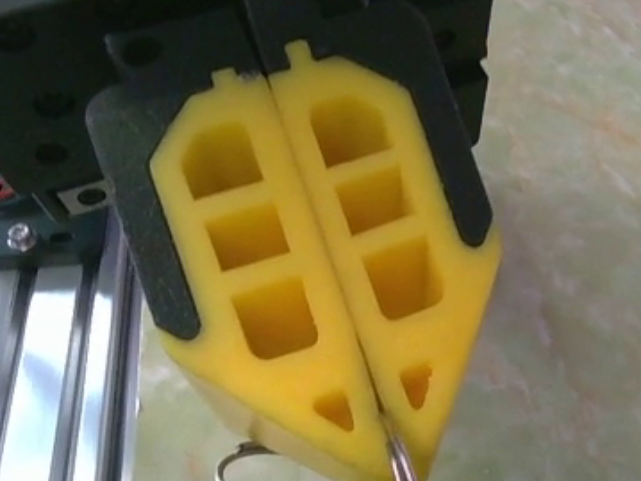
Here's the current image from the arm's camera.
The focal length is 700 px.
Tell which is farther away: the surface at (54,408) or the surface at (268,208). Format: JSON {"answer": "surface at (54,408)"}
What distance separates the surface at (463,415) from the camera (cm)? Format: JSON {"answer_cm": 30.3}
What's the straight distance from the surface at (54,408) over to the surface at (352,467) (cm)? Format: JSON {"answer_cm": 25.4}
Estimate how far from the lens the surface at (209,140) is. Measure in cm. Format: JSON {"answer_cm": 10.5}
